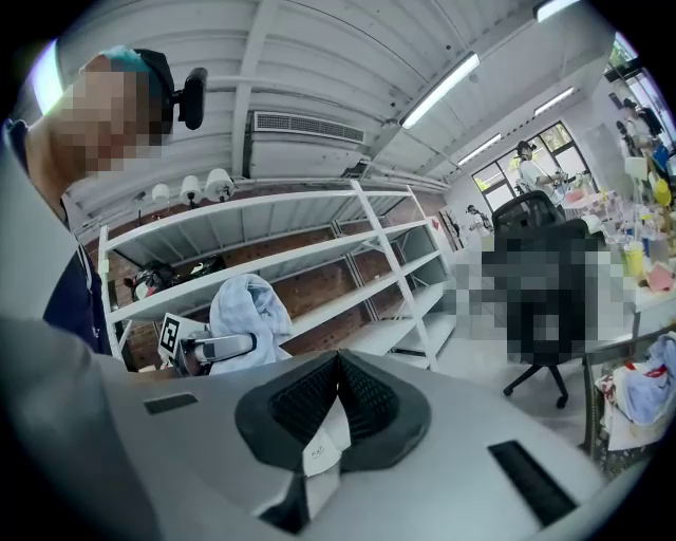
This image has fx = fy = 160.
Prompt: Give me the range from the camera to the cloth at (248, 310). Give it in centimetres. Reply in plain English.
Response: From the viewpoint of this photo, the cloth at (248, 310) is 18.7cm away.

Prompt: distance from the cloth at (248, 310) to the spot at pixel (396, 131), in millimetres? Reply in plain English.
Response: A string stretched from the cloth at (248, 310) to the spot at pixel (396, 131) would measure 2552mm.

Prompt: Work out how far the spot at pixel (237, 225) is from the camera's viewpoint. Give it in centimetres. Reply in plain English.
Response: The distance from the camera to the spot at pixel (237, 225) is 106.2cm.

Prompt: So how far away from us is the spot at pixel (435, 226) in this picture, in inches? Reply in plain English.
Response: In this image, the depth of the spot at pixel (435, 226) is roughly 80.4in.

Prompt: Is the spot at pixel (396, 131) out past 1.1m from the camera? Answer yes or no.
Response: Yes.

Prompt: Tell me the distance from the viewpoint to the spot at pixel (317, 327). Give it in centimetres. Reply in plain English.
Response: The distance from the camera to the spot at pixel (317, 327) is 151.1cm.

